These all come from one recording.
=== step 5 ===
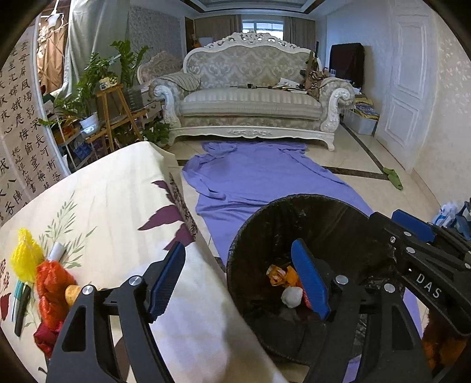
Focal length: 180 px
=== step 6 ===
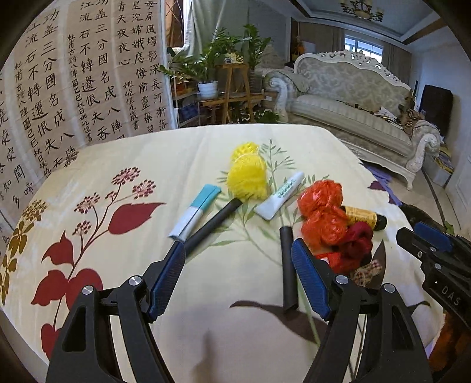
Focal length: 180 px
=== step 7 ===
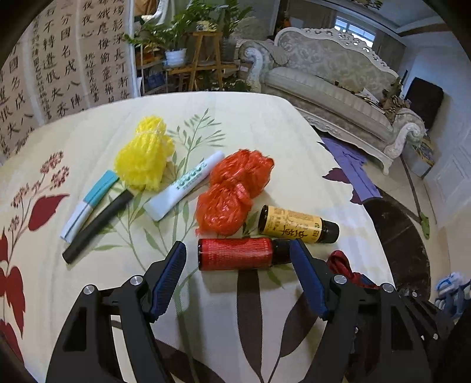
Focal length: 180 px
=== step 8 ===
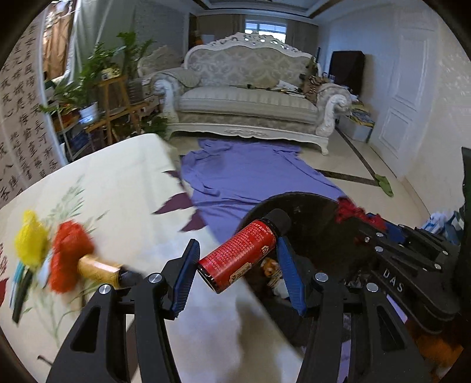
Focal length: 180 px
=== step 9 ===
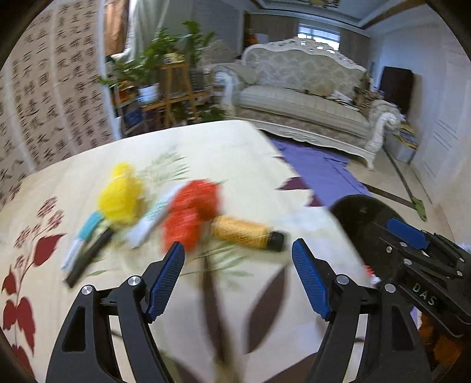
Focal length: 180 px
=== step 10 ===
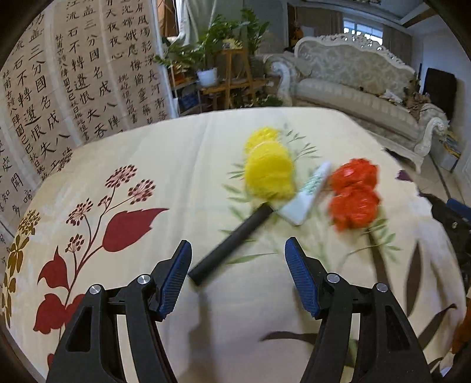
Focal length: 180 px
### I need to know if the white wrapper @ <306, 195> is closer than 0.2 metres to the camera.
yes

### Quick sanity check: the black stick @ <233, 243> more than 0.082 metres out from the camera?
yes

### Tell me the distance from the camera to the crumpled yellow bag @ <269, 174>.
0.16 metres

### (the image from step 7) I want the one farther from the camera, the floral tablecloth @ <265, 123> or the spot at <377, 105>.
the spot at <377, 105>

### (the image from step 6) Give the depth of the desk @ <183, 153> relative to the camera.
0.32 metres

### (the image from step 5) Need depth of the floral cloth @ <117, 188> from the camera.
0.23 metres

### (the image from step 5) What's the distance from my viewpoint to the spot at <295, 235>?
0.34 metres

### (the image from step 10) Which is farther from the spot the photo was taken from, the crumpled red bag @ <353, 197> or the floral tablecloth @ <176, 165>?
the floral tablecloth

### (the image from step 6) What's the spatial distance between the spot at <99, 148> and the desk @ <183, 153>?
0.29 metres

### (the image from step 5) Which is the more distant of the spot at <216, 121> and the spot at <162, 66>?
the spot at <162, 66>

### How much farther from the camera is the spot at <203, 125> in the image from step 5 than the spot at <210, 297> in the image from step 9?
1.41 metres

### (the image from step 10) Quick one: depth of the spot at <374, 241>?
0.14 metres

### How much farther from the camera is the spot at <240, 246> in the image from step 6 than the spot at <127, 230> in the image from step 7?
0.04 metres

